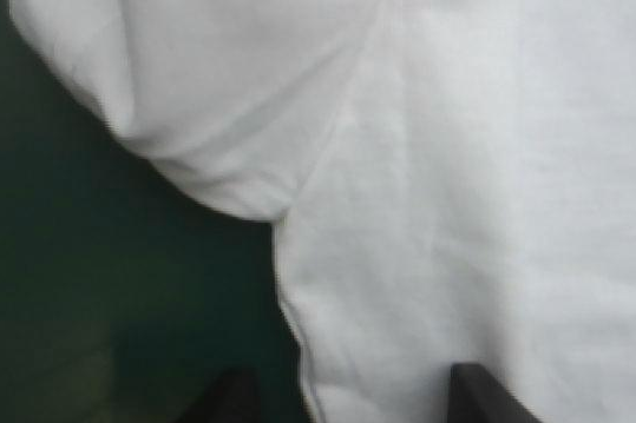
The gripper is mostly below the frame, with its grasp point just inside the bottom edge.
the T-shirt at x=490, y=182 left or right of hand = right
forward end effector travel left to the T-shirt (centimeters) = 1
